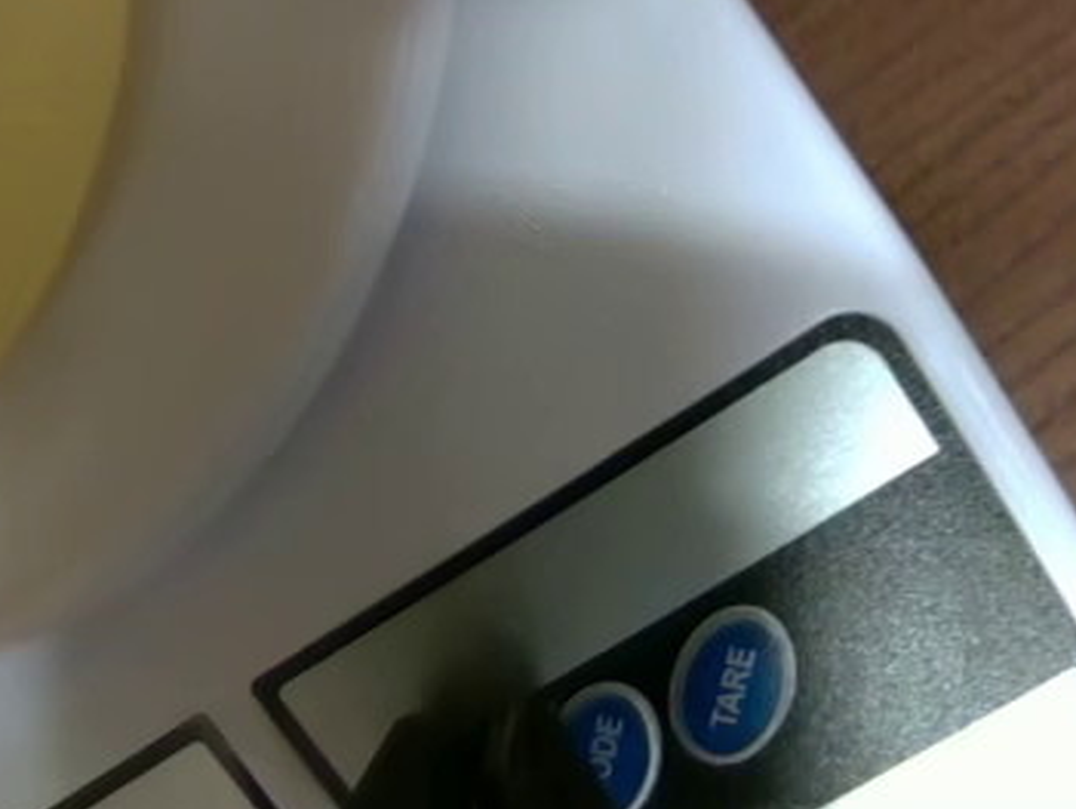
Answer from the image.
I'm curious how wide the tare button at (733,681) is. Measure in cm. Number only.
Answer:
1
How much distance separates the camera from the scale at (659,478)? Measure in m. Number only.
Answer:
0.09
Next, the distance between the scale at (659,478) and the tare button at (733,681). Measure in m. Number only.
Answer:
0.02
